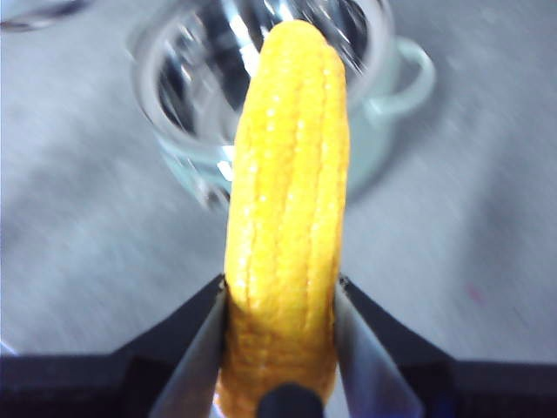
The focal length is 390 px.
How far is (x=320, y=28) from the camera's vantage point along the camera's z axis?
0.404m

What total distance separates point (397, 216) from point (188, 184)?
8.19 inches

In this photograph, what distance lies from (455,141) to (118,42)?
1.729 ft

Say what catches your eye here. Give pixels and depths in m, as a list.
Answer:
- corn (287, 218): 0.111 m
- blurred open pot (211, 96): 0.441 m

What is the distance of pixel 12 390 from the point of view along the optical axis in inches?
2.05

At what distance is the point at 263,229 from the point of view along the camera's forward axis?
0.110 m

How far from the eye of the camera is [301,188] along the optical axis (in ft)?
0.370

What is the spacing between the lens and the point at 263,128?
0.115 meters

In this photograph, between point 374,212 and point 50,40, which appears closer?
point 374,212

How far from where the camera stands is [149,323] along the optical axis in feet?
1.317

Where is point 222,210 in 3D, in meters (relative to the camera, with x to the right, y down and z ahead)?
(-0.072, 0.003, 0.445)

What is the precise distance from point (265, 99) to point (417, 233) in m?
0.303

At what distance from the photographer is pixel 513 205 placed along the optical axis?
1.231 ft

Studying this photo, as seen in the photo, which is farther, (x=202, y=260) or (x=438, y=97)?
(x=438, y=97)

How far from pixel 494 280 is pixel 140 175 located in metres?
0.407

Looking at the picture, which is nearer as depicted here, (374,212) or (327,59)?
(327,59)

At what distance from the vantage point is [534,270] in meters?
0.346

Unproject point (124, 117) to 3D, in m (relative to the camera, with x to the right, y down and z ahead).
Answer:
(-0.222, -0.124, 0.545)
